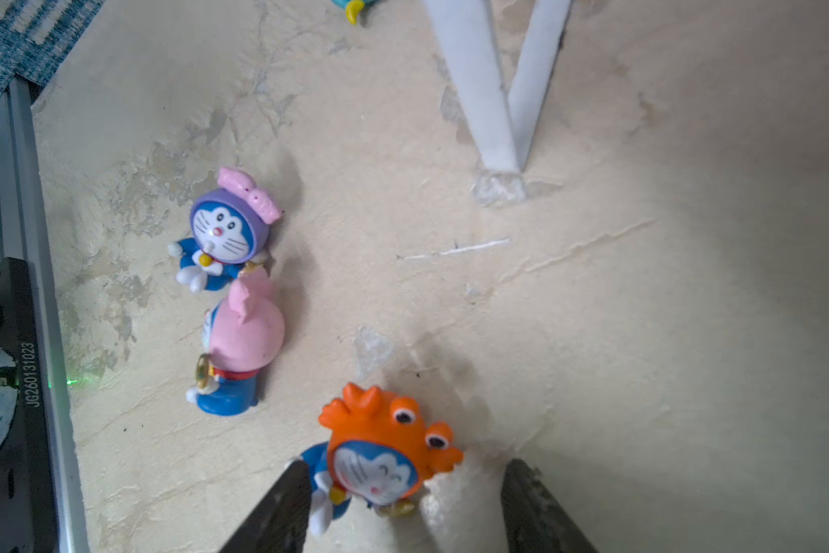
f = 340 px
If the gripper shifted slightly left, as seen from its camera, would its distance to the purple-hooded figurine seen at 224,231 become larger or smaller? smaller
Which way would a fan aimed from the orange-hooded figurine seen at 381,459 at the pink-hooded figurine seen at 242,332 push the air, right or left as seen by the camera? left
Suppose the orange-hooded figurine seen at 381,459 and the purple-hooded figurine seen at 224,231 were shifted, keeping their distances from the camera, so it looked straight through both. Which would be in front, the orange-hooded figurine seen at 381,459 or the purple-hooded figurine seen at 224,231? the orange-hooded figurine
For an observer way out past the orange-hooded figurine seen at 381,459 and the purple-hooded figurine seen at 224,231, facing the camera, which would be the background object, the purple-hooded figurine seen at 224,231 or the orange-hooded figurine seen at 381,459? the orange-hooded figurine
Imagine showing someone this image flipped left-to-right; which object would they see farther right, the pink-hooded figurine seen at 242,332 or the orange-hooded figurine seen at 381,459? the pink-hooded figurine
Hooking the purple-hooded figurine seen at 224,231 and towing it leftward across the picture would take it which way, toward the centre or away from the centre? away from the centre
